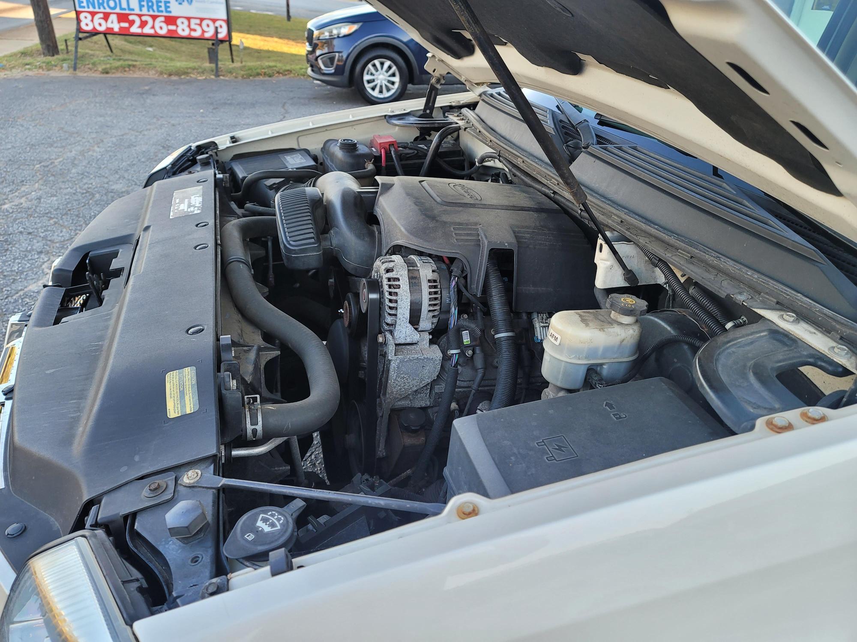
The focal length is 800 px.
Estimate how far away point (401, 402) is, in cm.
122.8
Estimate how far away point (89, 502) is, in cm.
83.7
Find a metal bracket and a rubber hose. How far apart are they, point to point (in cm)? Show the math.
Metal bracket: pixel (308, 493), depth ≈ 81.9 cm
Rubber hose: pixel (282, 331), depth ≈ 121.1 cm
Offset across the image ≈ 18.9 cm
Depth offset = 121.1 - 81.9 = 39.2 cm
Total distance = √(offset across the image² + depth offset²) = √(18.9² + 39.2²) = 43.5 cm
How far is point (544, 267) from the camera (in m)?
1.217
